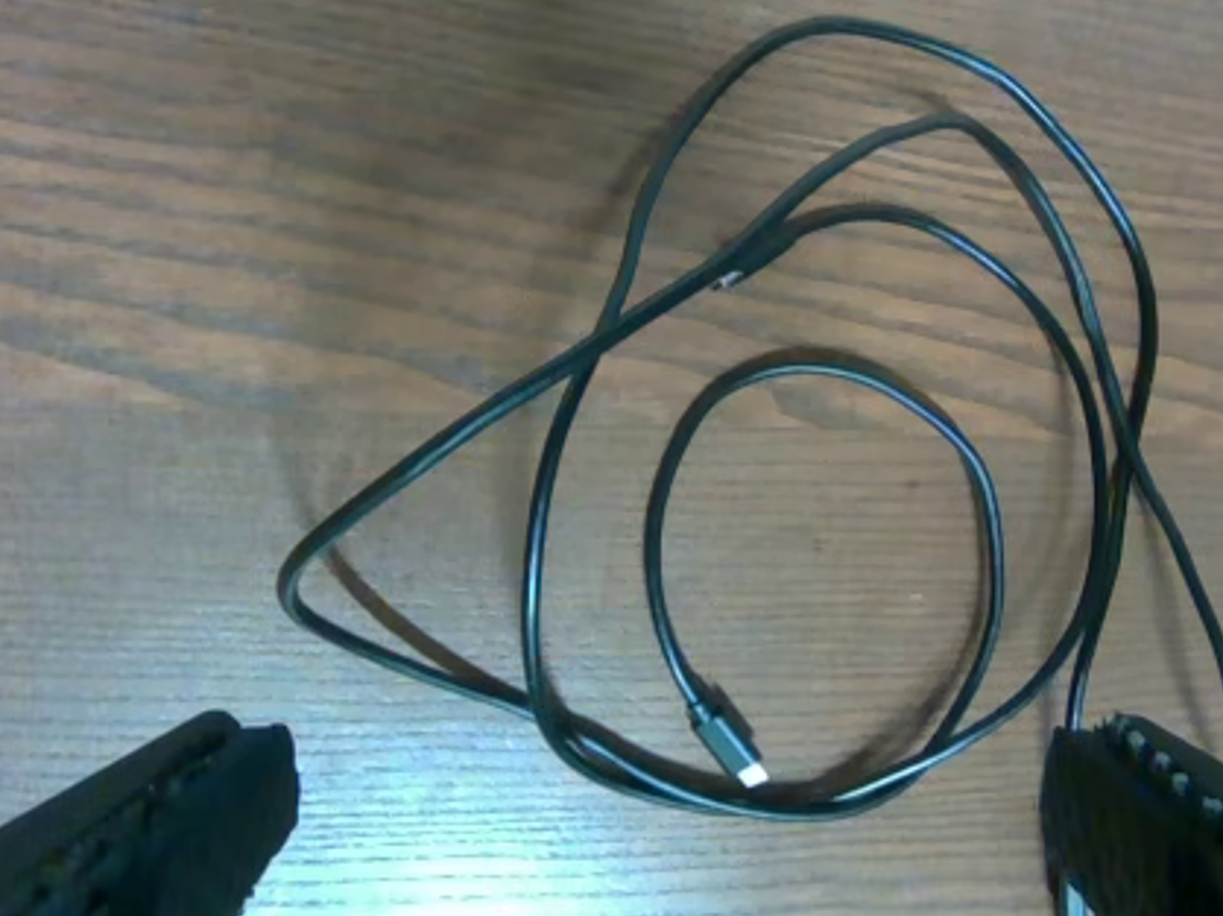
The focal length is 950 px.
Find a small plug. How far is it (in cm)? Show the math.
Location: (718, 724)
Edges: (703, 702), (758, 785)
Span in the image = √((758 − 703)² + (785 − 702)²) = 100 px
True span ≈ 3.0 cm
Depth = focal length × true span / span in the image = 950 × 3.0 / 100 = 28.5 cm
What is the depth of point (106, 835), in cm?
6.8
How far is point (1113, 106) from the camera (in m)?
0.34
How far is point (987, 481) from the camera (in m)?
0.31
